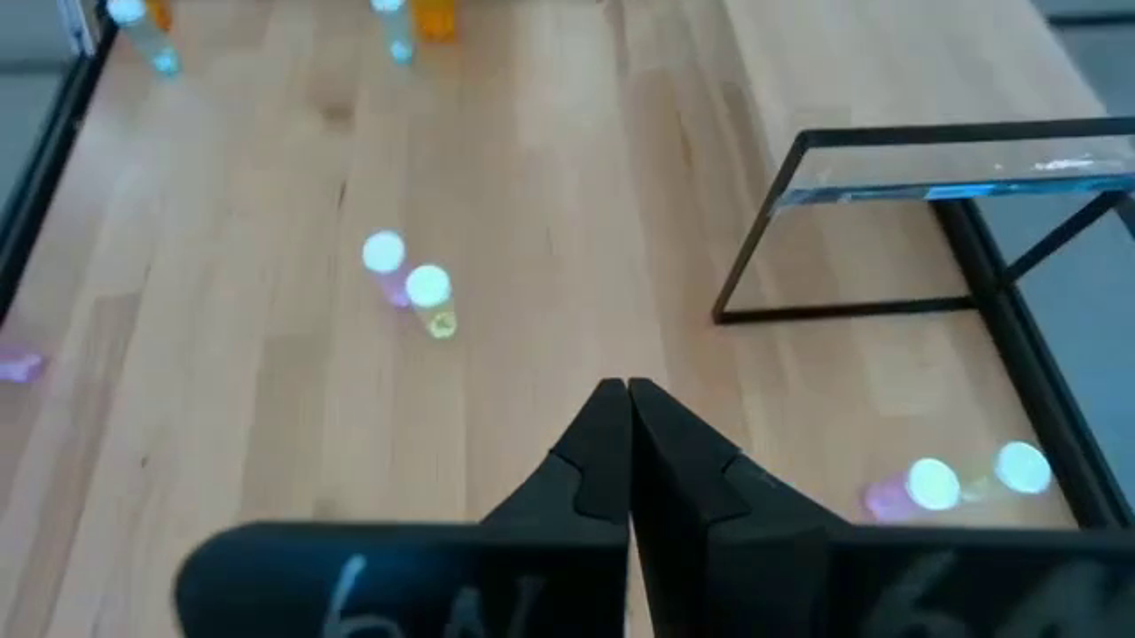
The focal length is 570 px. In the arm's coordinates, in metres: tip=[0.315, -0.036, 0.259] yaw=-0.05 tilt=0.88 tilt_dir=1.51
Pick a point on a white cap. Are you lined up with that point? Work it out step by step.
White cap: at (1022, 463)
Where the gripper would land if it went straight down: (578, 567)
Gap right in the picture ~ 0.243 m
Gap up in the picture ~ 0.046 m
Picture right, in the arm's axes = (cos(yaw), sin(yaw)) = (cos(-0.05), sin(-0.05)) = (0.999, -0.050)
Picture up, in the arm's axes = (-sin(yaw), cos(yaw)) = (0.050, 0.999)
Move = gap right * picture right + gap up * picture up = 0.243 * (0.999, -0.050) + 0.046 * (0.050, 0.999) = (0.245, 0.034) m
Target = tip + move = (0.315, -0.036) + (0.245, 0.034) = (0.560, -0.002) m
Length of the move = sqrt(0.245**2 + 0.034**2) = 0.247 m
Lined up (within 0.02 m)? 0.247 >= 0.02, so no
